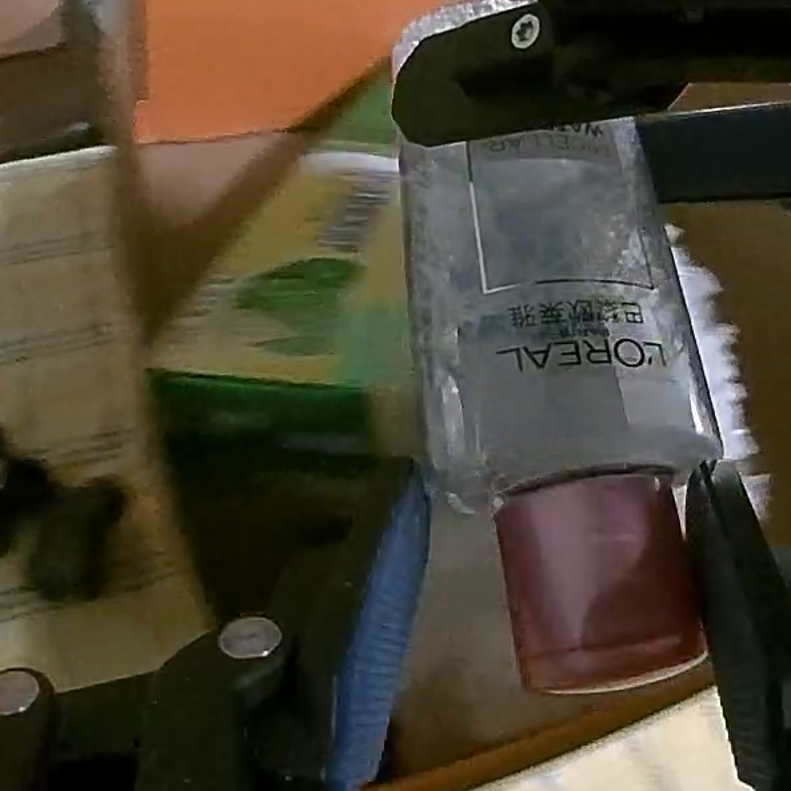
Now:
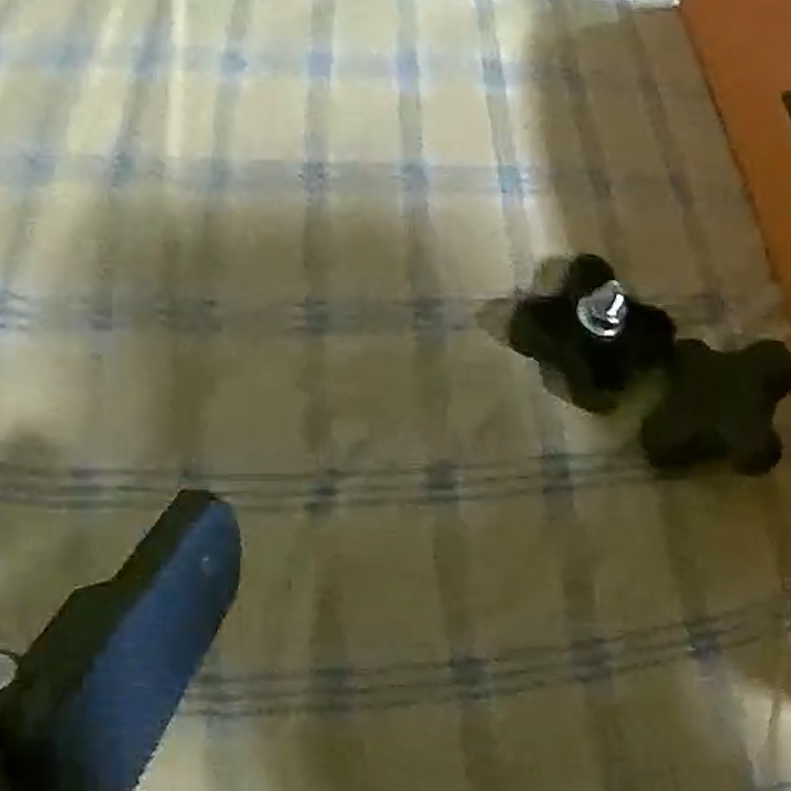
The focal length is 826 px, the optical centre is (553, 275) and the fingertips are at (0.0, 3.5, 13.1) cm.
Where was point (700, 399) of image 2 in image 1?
[52, 537]
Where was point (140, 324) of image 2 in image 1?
out of view
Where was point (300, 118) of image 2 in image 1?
out of view
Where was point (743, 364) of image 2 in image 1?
[80, 502]
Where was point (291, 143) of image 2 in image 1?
out of view
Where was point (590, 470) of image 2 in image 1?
out of view
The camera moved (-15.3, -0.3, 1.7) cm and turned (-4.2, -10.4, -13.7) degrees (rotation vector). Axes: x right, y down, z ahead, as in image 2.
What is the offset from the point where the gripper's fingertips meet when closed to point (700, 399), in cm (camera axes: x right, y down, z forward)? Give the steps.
Same point in image 1: (52, 537)
Lens distortion: too large to triangulate
Depth by eye ≈ 20.3 cm
Right of the camera = (x − centre x) × depth ÷ focal length = (700 − 553) × 20.3 ÷ 826 = 3.6 cm
Down from the camera = (y − centre y) × depth ÷ focal length = (399 − 275) × 20.3 ÷ 826 = 3.0 cm
Offset = (right, down, depth) − fingertips = (3.6, 3.0, 20.3) − (0.0, 3.5, 13.1) = (3.6, -0.5, 7.2) cm
Between the fingers? no
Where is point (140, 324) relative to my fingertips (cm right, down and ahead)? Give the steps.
Same point in image 1: out of view, so can't triangulate
Depth by eye ≈ 18.7 cm
Right of the camera ≈ -10.3 cm
Down from the camera ≈ 1.2 cm
Offset = (right, down, depth) − fingertips = (-10.3, 1.2, 18.7) − (0.0, 3.5, 13.1) = (-10.3, -2.3, 5.6) cm
Between the fingers? no
